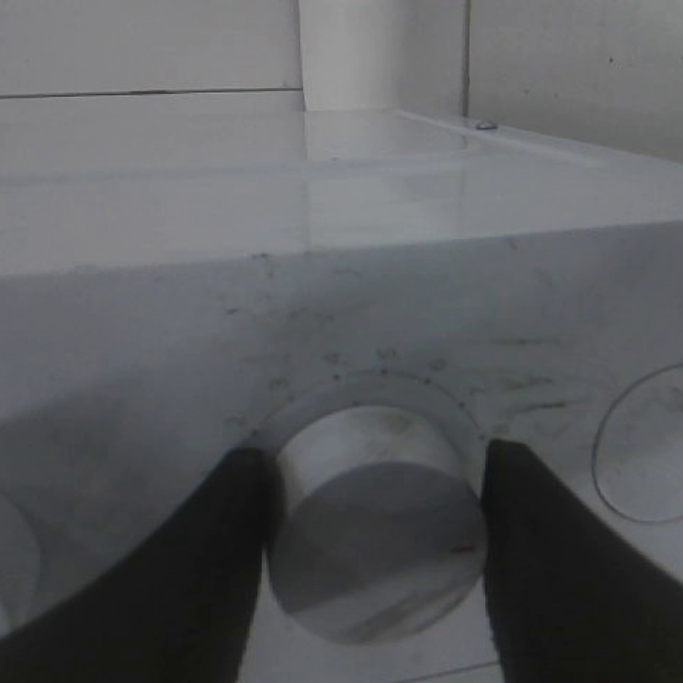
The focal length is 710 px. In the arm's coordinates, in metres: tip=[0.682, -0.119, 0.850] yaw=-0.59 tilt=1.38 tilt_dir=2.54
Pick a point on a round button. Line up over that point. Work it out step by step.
Round button: pixel (672, 447)
Spot straight below the gripper: (370, 498)
Gap right in the picture ≈ -0.008 m (measured parallel to the ground, though from here the point appears right of the landing spot)
Gap up in the picture ≈ -0.002 m
Picture right, in the arm's axes = (cos(yaw), sin(yaw)) = (cos(-0.59), sin(-0.59)) = (0.831, -0.556)
Picture up, in the arm's axes = (-sin(yaw), cos(yaw)) = (0.556, 0.831)
Move = gap right · picture right + gap up · picture up = -0.008 · (0.831, -0.556) + (-0.002) · (0.556, 0.831) = (-0.008, 0.003) m
Target = tip + move = (0.682, -0.119) + (-0.008, 0.003) = (0.674, -0.116) m
Length of the move = √((-0.008)² + 0.003²) = 0.009 m
Lined up to begin with (within 0.02 m)? 0.009 < 0.02, so yes
